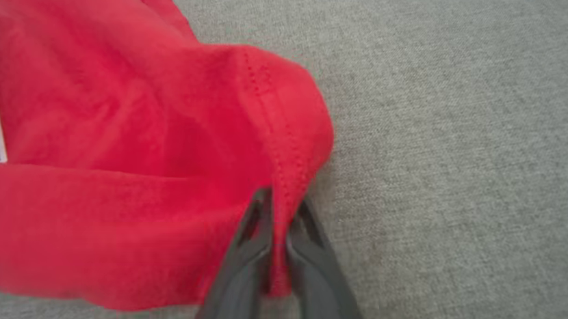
1. From the surface at x=94, y=132, how far is the surface at x=120, y=21, in meters?
about 0.051 metres
2. Between the surface at x=493, y=173 and the surface at x=53, y=42, what's closest to the camera?
the surface at x=493, y=173
3. The surface at x=504, y=129 nearer to the lens than the surface at x=99, y=46? (yes/no)
yes
4. How far is the surface at x=120, y=21 from where the picture was taken, in meters?
about 0.150 metres
5. Estimate the true distance between the surface at x=493, y=173 and the surface at x=99, y=46. [meters]
about 0.173 metres
